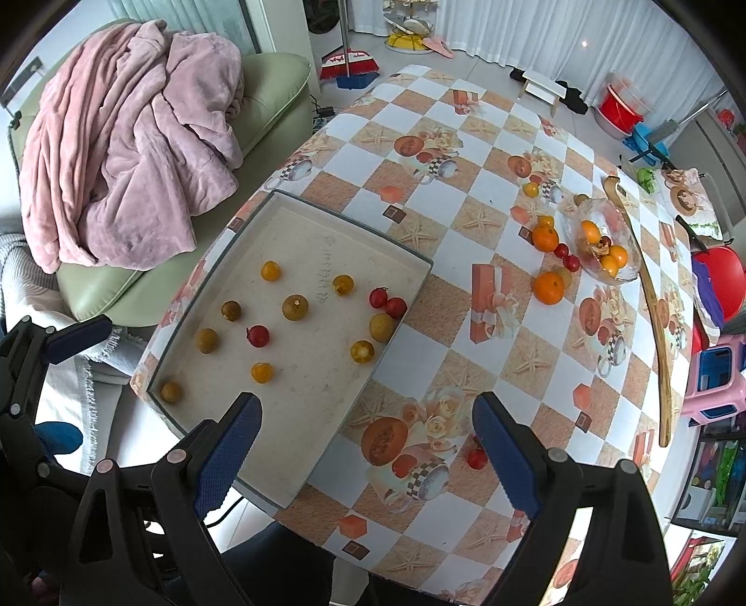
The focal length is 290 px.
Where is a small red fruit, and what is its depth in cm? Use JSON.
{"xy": [376, 297], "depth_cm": 28.8}
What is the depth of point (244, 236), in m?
0.309
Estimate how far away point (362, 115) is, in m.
0.383
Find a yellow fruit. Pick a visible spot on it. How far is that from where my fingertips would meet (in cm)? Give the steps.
Where the fingertips would meet: pixel (368, 397), depth ≈ 12.9 cm
Yellow fruit: pixel (382, 325), depth ≈ 27.5 cm
Forward = object depth − fingertip depth = 27.5 − 12.9 = 14.6 cm
Right of the fingertips ≈ 1.5 cm
Down from the fingertips ≈ -3.0 cm
Total distance = √(forward² + right² + down²) = √(14.6² + 1.5² + (-3.0)²) = 15.0 cm
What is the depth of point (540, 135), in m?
0.375
